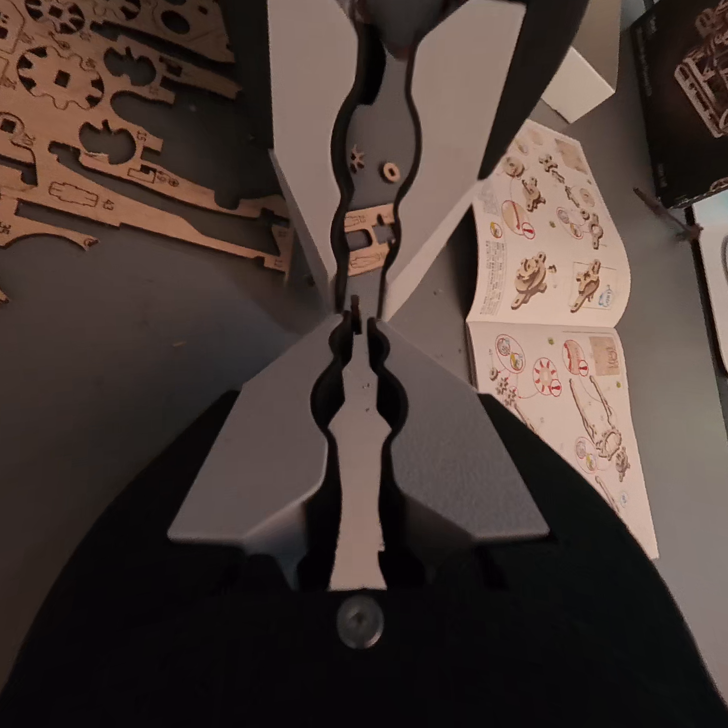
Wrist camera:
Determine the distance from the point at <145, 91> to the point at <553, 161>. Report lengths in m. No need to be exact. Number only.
0.24
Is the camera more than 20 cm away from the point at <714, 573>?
yes
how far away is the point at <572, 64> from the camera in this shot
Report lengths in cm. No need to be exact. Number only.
25
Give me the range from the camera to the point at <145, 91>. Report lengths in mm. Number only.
141
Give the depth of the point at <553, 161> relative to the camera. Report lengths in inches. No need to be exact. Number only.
10
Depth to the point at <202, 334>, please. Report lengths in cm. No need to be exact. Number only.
14
